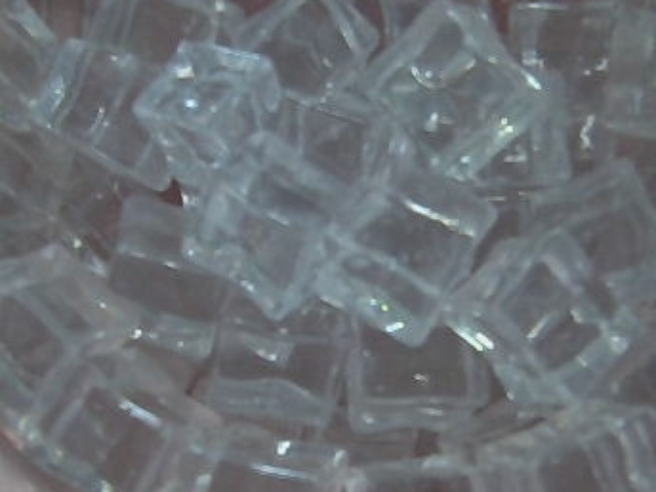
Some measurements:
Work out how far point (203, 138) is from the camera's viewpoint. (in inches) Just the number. 6.9
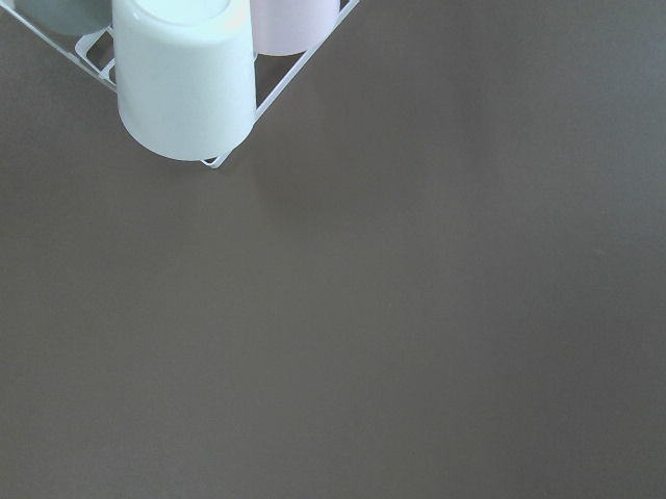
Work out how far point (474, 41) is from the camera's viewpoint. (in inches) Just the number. 14.3
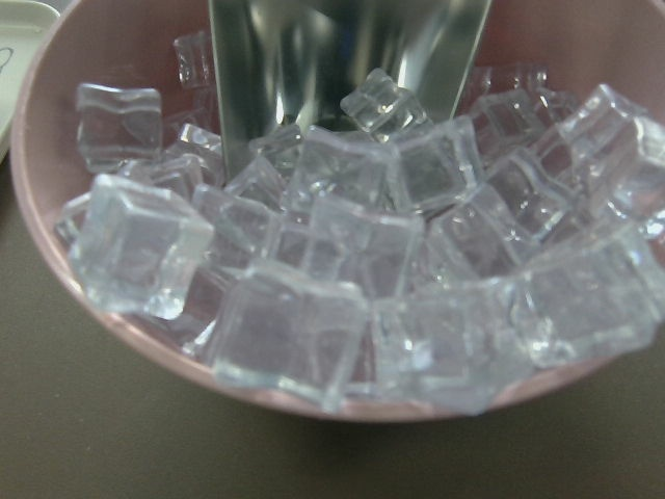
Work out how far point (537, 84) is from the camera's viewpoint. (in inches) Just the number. 7.7
